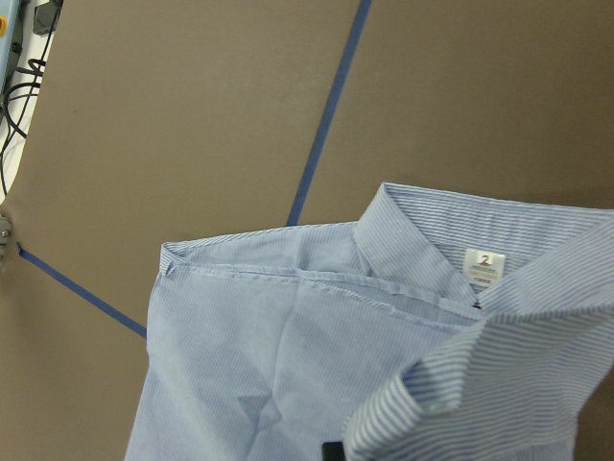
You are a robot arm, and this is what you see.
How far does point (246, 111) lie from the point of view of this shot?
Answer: ~402 millimetres
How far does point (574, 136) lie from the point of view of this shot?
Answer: ~287 millimetres
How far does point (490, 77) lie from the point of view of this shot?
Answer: ~313 millimetres
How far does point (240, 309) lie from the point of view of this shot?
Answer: ~382 millimetres
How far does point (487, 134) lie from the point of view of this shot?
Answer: ~311 millimetres
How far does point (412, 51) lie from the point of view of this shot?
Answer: ~339 millimetres
